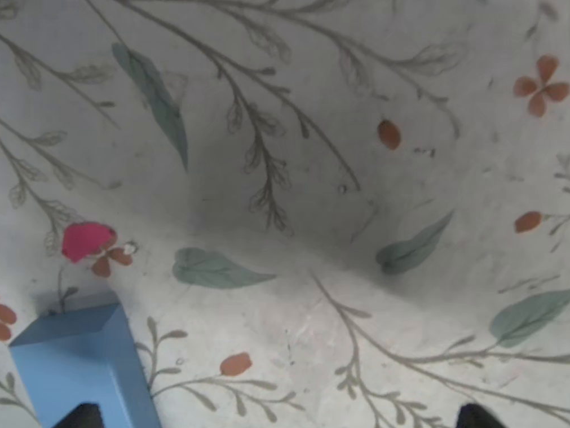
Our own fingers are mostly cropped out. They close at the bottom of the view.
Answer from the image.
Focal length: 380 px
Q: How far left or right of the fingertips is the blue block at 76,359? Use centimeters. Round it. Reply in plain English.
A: About 6 cm left, I think.
